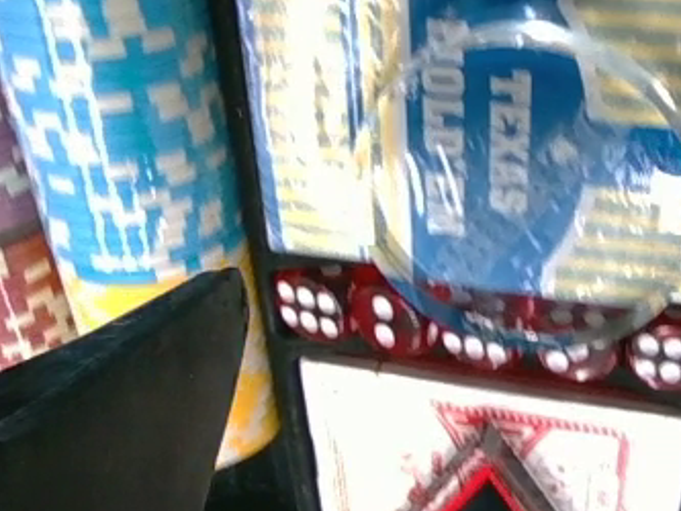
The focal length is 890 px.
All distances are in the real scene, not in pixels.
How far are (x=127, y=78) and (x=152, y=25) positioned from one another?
1.0cm

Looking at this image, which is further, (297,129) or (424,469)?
(424,469)

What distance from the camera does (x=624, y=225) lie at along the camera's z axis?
0.512 feet

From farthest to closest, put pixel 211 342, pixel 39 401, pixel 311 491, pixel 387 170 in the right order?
1. pixel 311 491
2. pixel 387 170
3. pixel 211 342
4. pixel 39 401

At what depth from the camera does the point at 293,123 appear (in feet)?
0.558

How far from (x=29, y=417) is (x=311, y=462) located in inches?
5.66

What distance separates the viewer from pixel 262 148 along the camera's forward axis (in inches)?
6.93

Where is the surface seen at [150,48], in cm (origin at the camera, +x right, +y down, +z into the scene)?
(-3.2, -3.6, 15.7)

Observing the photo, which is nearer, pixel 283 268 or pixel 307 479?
pixel 283 268

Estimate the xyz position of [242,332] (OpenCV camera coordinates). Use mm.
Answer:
(-16, 13, 161)

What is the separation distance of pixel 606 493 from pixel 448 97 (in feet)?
0.342

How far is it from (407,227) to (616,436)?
0.068 m

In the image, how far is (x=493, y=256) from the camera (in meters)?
0.170

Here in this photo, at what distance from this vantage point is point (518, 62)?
0.479ft

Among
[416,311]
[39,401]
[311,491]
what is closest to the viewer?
[39,401]

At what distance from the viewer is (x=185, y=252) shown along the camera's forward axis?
181mm

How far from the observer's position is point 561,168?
15.4 centimetres

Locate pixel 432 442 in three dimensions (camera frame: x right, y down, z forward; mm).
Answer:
(22, 44, 211)

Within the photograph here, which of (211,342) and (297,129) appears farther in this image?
(297,129)

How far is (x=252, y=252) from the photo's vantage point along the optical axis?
0.638ft

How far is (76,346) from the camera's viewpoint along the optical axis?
0.383 ft

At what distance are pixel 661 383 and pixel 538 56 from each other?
0.251 ft
